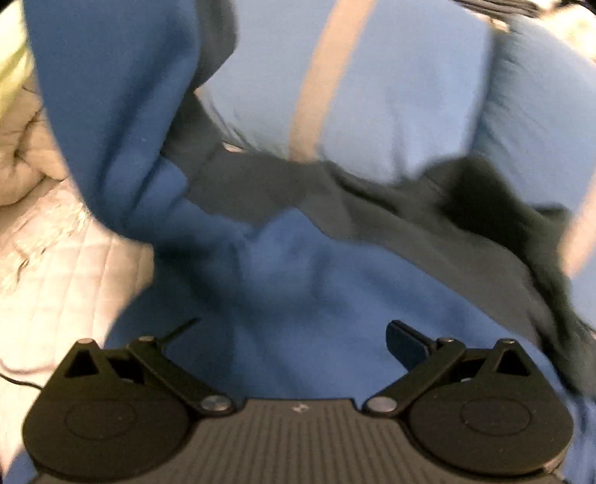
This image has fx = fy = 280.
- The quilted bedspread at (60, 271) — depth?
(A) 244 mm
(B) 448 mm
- A
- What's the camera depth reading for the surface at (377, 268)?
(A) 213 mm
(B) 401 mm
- A
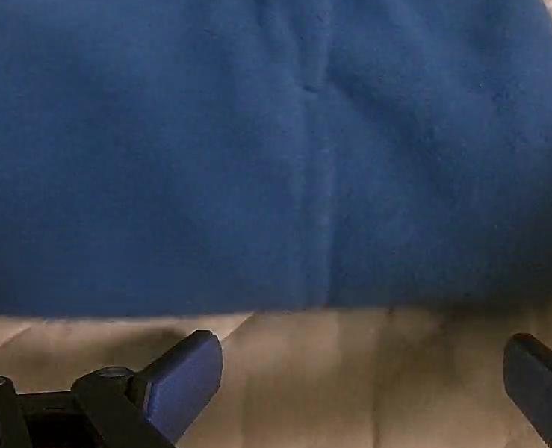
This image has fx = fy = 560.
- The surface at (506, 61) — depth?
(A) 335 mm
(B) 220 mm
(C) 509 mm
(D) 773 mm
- B
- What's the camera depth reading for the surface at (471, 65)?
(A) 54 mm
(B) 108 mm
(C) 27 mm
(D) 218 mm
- D
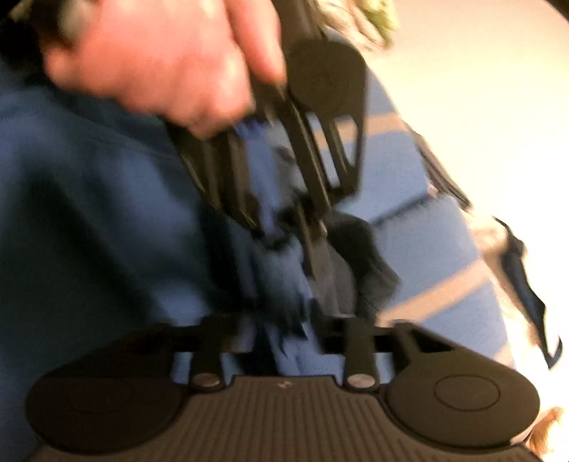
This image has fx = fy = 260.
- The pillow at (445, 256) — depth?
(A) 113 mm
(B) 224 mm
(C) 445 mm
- C
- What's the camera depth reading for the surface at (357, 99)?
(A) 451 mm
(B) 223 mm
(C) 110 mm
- C
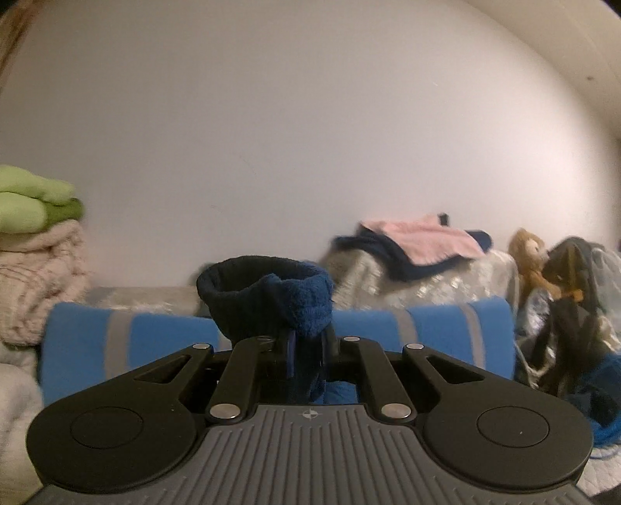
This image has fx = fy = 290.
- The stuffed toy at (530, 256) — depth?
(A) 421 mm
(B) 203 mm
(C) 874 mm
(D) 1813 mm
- C
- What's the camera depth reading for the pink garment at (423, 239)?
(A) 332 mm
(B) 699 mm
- B
